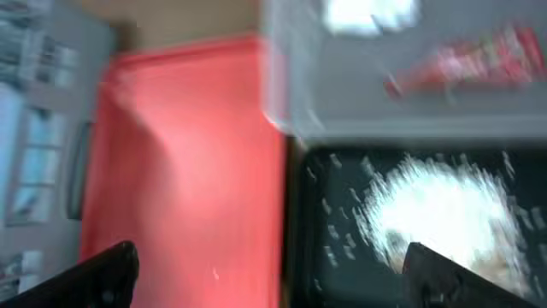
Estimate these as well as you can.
Give me the depth of the tub at (410,111). In centimetres, please. Format: JSON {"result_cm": 29.0}
Tell me how far it is between the point at (183,218) and the scraps at (436,213). In centimetres, please. Format: JSON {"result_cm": 29.2}
Estimate depth: the red tray at (189,154). In centimetres, please. Format: JSON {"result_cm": 37.0}
